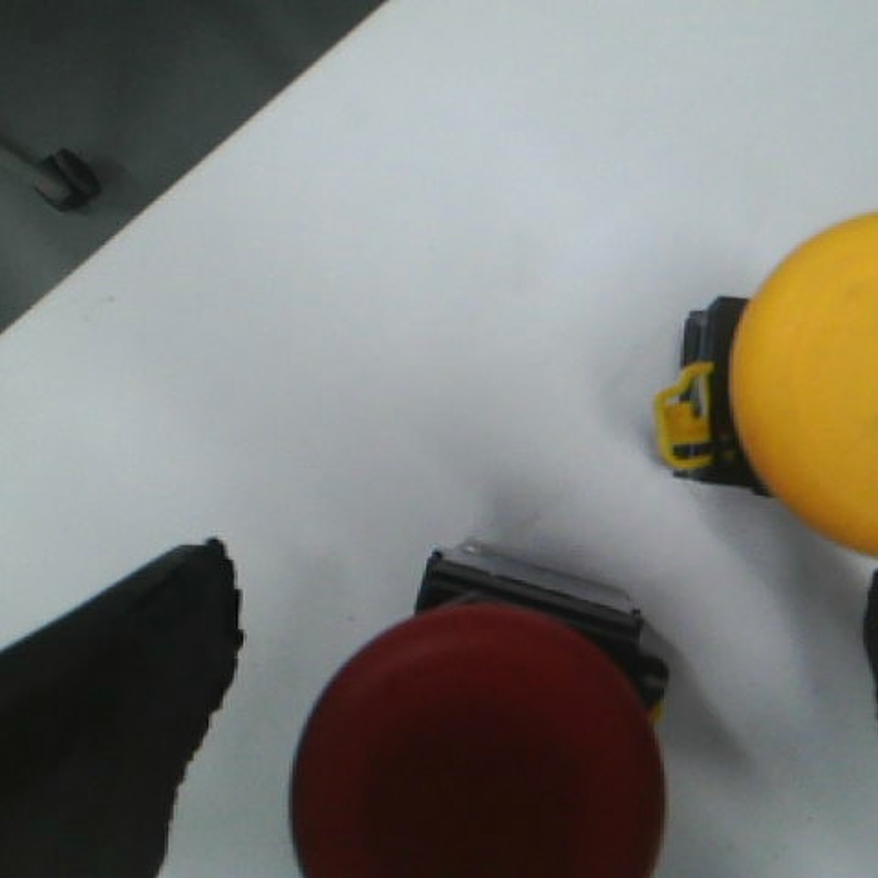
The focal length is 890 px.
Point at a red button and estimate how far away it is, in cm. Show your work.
Location: (480, 745)
Opposite edges: (302, 741), (655, 741)
Size in the image = 655 - 302 = 353 px
True size: about 3.6 cm
Distance from the camera = focal length * true size / size in the image = 890 * 3.6 / 353 = 9.1 cm
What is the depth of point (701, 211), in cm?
17.0
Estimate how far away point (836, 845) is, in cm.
16.2
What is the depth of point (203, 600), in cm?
9.6
